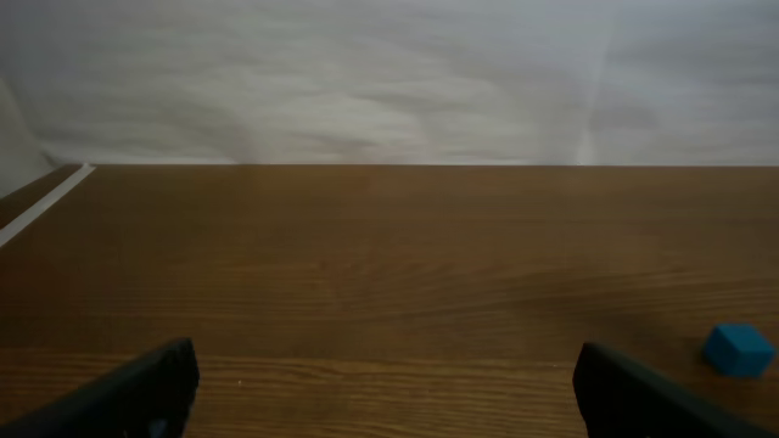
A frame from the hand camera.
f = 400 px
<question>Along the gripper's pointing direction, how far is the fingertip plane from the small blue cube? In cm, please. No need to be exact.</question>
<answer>~15cm</answer>
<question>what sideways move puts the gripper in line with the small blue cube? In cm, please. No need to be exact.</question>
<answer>24cm right</answer>
